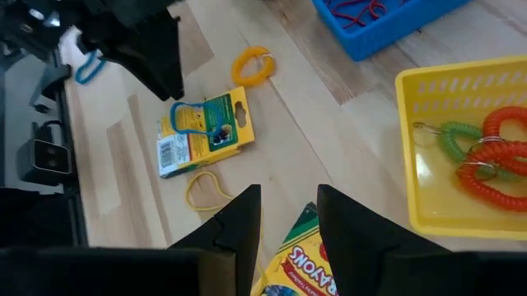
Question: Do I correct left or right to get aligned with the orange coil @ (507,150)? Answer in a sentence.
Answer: To bring the tool in line with the orange coil @ (507,150), nudge it right.

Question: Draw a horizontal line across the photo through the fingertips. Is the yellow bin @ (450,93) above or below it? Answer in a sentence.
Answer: The yellow bin @ (450,93) appears above the fingertips in the photo.

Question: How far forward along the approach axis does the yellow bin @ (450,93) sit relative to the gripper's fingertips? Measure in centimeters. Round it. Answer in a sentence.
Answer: For the fingertips to be even with the yellow bin @ (450,93), the arm must advance 11 cm.

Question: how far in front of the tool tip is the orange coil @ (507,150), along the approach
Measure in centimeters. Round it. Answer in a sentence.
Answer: The forward offset of the orange coil @ (507,150) from the gripper's fingertips along the gripper's axis is 7 cm.

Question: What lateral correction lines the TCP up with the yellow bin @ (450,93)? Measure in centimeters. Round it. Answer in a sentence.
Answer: To line the gripper up with the yellow bin @ (450,93), it needs to move 13 cm to the right.

